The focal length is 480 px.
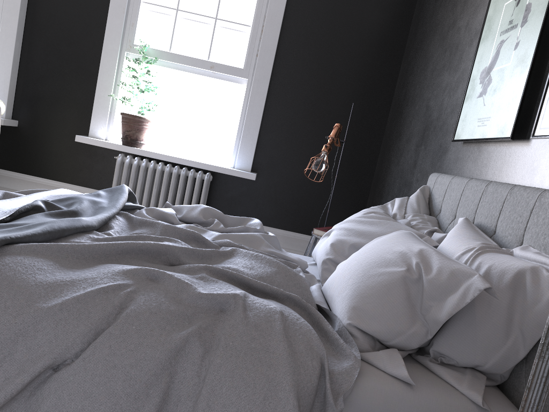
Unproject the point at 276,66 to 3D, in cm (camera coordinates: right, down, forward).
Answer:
(3, -166, 531)

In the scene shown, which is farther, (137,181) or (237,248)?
(137,181)

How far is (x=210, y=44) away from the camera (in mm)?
5189

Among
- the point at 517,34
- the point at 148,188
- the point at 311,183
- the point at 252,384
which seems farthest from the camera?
the point at 311,183

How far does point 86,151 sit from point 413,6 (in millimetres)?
3997

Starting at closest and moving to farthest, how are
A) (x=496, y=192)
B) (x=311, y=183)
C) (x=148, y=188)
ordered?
(x=496, y=192) < (x=148, y=188) < (x=311, y=183)

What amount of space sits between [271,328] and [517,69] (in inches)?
74.9

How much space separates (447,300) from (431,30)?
3521 mm

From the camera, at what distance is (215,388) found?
138cm

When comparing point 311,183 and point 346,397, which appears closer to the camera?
point 346,397

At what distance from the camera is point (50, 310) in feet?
4.72

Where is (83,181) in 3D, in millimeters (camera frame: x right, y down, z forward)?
(-2206, -391, 5486)

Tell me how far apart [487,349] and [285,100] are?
416cm

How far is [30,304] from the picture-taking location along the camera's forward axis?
1.45 metres

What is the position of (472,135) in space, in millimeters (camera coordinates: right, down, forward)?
(1177, -477, 2832)

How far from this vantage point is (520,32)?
2497 millimetres

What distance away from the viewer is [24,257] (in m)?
1.63

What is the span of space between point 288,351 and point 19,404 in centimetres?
80

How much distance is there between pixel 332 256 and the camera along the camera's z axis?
250 centimetres

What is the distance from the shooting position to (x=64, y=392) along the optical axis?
4.42 ft

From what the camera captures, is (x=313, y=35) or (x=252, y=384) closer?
(x=252, y=384)

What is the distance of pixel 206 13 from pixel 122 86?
120cm

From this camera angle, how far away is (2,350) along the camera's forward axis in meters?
1.37
